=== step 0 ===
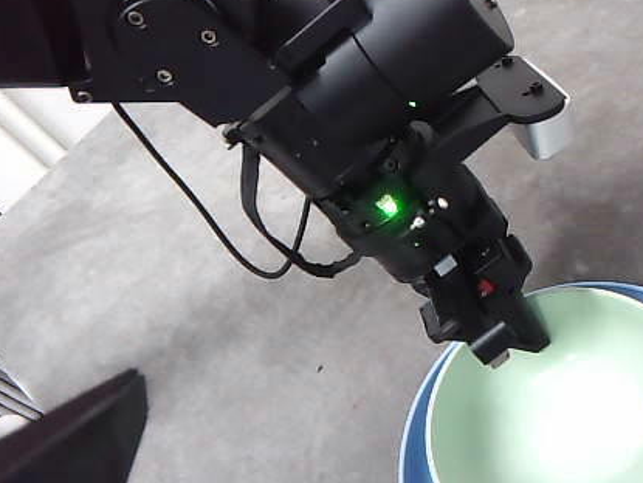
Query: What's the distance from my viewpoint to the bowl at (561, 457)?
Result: 0.364 m
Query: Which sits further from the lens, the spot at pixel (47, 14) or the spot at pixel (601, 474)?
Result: the spot at pixel (601, 474)
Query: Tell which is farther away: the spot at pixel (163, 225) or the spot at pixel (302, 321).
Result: the spot at pixel (163, 225)
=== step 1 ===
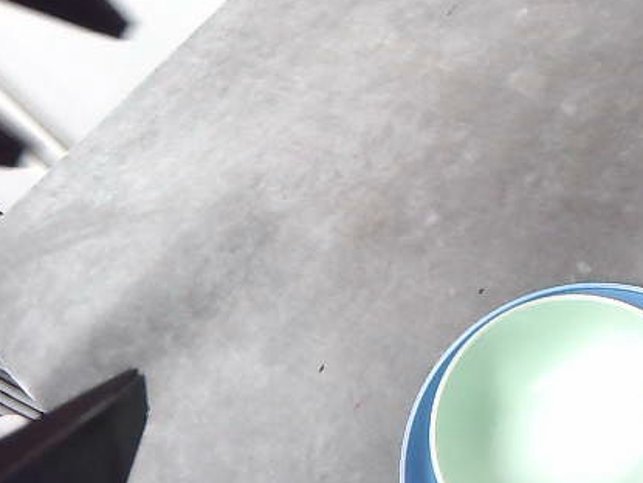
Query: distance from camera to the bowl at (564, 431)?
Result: 0.376 m
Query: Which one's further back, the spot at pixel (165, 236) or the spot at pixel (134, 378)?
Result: the spot at pixel (165, 236)
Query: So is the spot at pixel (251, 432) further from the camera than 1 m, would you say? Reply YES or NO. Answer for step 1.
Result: NO
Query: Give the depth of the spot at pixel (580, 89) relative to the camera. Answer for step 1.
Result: 0.519 m
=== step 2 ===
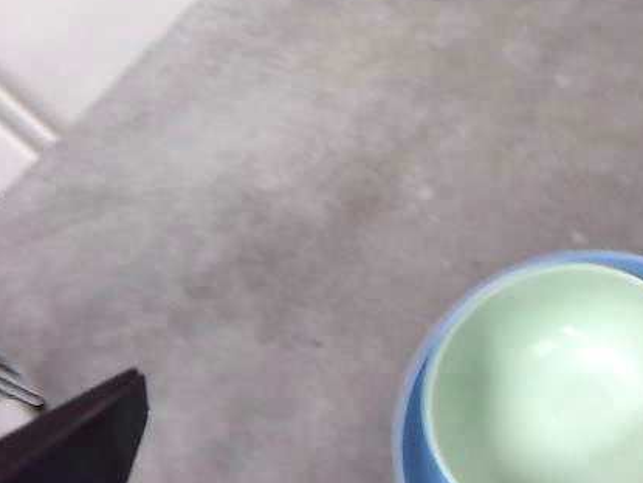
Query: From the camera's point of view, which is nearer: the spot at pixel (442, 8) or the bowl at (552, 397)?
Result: the bowl at (552, 397)
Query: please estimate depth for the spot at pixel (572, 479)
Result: 0.356 m
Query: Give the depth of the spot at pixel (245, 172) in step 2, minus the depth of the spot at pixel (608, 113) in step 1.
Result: 0.139 m
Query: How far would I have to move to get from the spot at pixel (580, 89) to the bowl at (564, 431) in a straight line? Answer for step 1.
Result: 0.273 m
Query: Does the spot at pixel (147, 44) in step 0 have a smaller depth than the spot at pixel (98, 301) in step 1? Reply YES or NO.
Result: YES
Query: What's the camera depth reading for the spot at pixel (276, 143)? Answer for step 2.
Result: 0.632 m
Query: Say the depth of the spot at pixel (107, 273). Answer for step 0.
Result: 0.662 m
